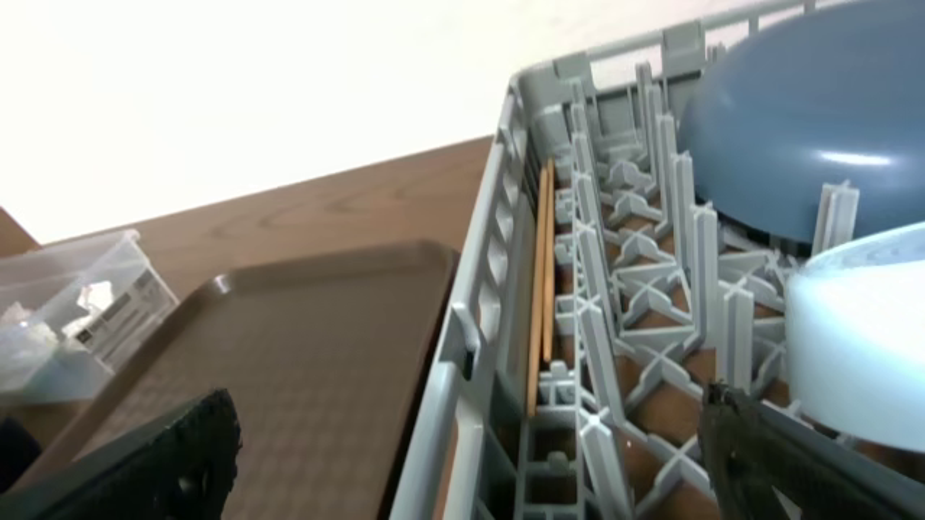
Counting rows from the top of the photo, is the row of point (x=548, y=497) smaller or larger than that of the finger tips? larger
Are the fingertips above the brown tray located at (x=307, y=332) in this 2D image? no
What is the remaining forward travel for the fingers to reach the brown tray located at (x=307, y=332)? 25.7 centimetres
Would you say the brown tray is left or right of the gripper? left
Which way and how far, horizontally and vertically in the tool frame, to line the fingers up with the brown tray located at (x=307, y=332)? left 12.8 centimetres; down 14.8 centimetres
